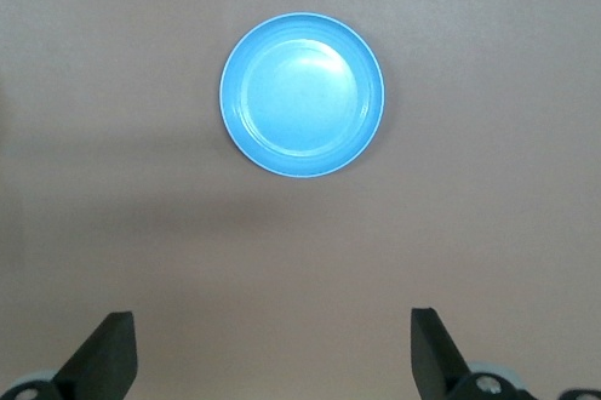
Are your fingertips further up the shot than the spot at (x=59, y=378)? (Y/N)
Y
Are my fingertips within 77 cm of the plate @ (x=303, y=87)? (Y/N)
Y
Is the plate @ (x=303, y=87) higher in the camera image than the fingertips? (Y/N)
Y
